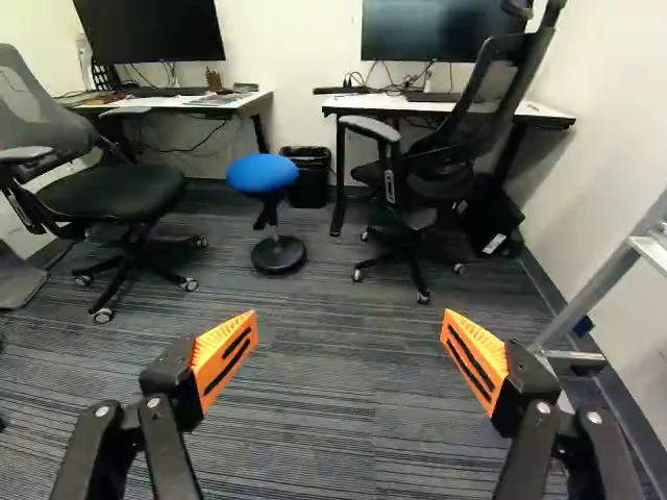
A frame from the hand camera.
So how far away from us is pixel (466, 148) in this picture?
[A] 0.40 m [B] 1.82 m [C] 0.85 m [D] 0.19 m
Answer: [C] 0.85 m
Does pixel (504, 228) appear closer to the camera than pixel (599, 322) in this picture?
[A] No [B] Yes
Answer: [A] No
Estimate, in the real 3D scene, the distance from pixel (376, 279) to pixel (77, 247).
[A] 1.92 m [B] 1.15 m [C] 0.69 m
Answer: [A] 1.92 m
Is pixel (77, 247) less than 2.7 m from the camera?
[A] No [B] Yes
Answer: [B] Yes
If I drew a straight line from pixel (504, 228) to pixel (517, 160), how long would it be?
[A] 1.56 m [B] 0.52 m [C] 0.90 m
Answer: [B] 0.52 m
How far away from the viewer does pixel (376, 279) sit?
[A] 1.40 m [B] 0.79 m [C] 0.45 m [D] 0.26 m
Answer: [A] 1.40 m
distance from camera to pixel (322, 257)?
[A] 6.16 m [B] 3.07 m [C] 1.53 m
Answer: [C] 1.53 m
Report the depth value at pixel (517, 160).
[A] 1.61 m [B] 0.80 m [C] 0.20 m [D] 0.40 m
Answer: [A] 1.61 m
